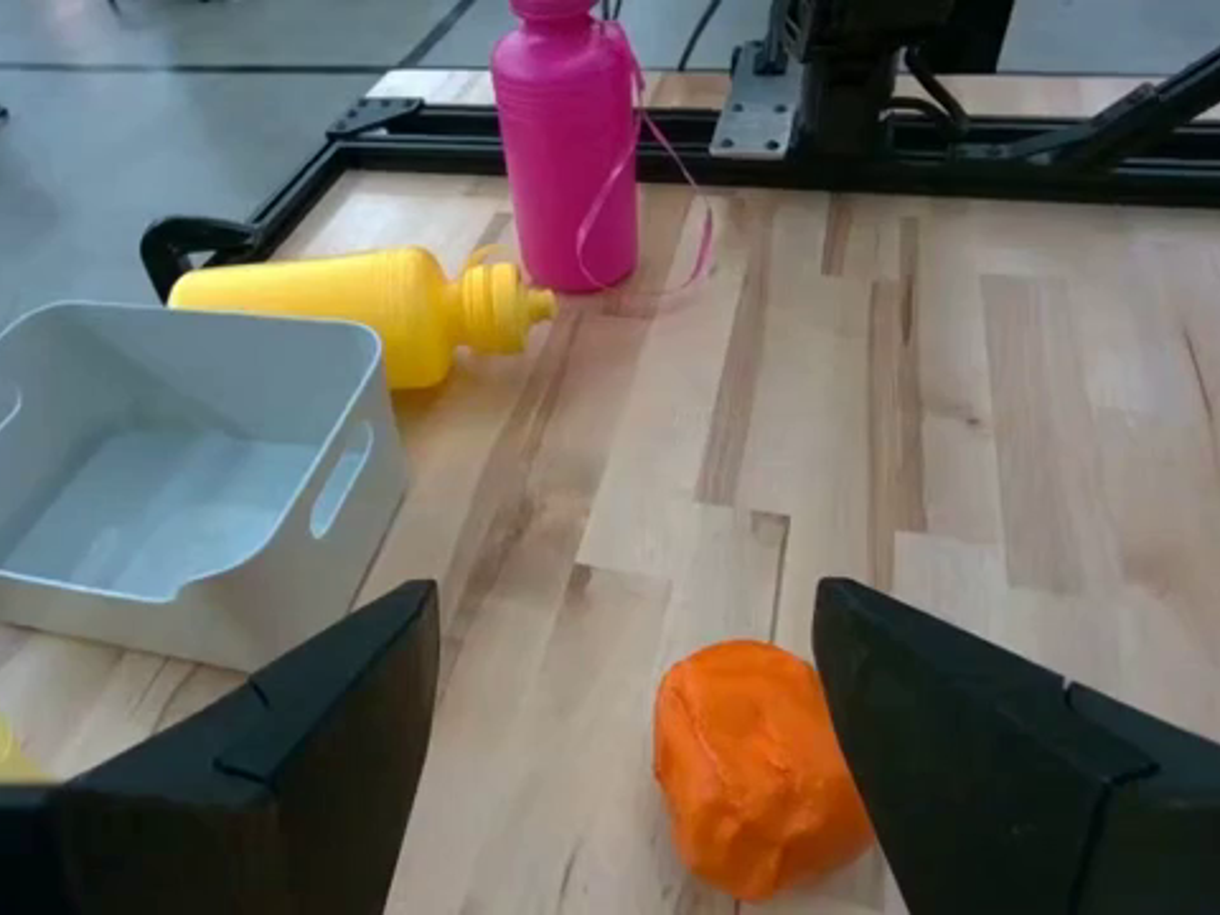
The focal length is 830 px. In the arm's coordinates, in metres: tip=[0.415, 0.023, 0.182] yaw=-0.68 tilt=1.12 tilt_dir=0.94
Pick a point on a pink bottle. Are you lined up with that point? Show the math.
Pink bottle: at (570, 141)
Where the gripper would land, going straight down: below the image
Gap right in the image: about -0.014 m
Gap up in the image: about 0.347 m
Image right, in the arm's axes = (cos(yaw), sin(yaw)) = (cos(-0.68), sin(-0.68)) = (0.778, -0.629)
Image up, in the arm's axes = (-sin(yaw), cos(yaw)) = (0.629, 0.778)
Move = gap right * image right + gap up * image up = -0.014 * (0.778, -0.629) + 0.347 * (0.629, 0.778) = (0.207, 0.279) m
New position = tip + move = (0.415, 0.023) + (0.207, 0.279) = (0.622, 0.302) m
Distance to move = sqrt(0.207^2 + 0.279^2) = 0.347 m
Lined up (within 0.02 m)? 0.347 >= 0.02, so no
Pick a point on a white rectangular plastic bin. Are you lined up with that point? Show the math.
White rectangular plastic bin: at (118, 484)
Where the gripper would land, going straight down: below the image
Gap right in the image: about -0.256 m
Gap up in the image: about 0.218 m
Image right, in the arm's axes = (cos(yaw), sin(yaw)) = (cos(-0.68), sin(-0.68)) = (0.778, -0.629)
Image up, in the arm's axes = (-sin(yaw), cos(yaw)) = (0.629, 0.778)
Move = gap right * image right + gap up * image up = -0.256 * (0.778, -0.629) + 0.218 * (0.629, 0.778) = (-0.062, 0.331) m
New position = tip + move = (0.415, 0.023) + (-0.062, 0.331) = (0.353, 0.354) m
Distance to move = sqrt((-0.062)^2 + 0.331^2) = 0.337 m
Lined up (within 0.02 m)? 0.337 >= 0.02, so no
